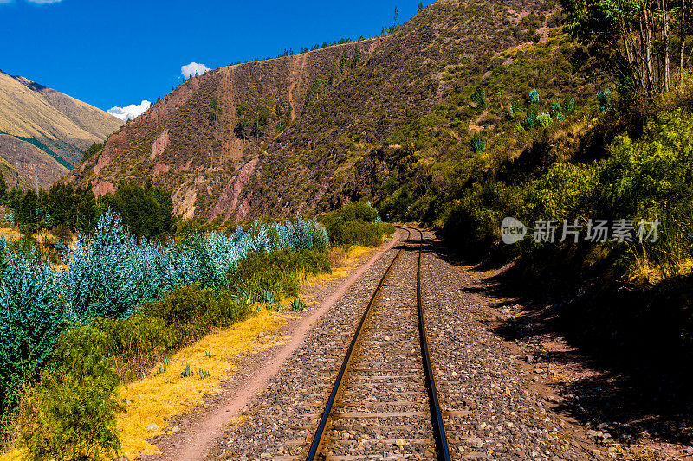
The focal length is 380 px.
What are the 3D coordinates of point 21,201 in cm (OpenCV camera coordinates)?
(-5968, -524, 6988)

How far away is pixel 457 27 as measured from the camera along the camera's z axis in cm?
7912

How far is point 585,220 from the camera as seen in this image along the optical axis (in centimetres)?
939

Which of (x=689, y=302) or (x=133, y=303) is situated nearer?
(x=689, y=302)

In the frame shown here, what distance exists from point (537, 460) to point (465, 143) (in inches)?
2062

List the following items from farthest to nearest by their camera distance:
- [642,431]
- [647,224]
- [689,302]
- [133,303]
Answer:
[133,303] > [647,224] > [689,302] > [642,431]

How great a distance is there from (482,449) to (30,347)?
20.7ft

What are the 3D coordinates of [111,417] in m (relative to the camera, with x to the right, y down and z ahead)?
(-2.82, 2.24, 4.56)

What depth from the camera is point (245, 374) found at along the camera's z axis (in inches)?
276

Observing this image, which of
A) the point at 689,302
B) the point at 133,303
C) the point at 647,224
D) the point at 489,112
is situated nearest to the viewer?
the point at 689,302

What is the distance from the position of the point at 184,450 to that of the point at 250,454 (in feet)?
3.06

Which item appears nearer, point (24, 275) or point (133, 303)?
point (24, 275)

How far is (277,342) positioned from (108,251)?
4358 mm

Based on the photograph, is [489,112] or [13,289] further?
[489,112]

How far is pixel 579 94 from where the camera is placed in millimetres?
49188

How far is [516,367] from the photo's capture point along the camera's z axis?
21.0 ft

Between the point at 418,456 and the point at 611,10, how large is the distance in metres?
14.0

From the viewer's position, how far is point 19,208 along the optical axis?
69875mm

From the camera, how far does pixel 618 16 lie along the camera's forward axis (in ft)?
37.9

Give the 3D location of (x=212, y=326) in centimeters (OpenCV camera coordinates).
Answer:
(-339, 244, 966)

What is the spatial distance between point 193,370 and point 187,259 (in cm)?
496

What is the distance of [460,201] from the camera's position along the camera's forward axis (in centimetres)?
2373

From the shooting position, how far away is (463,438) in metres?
4.37
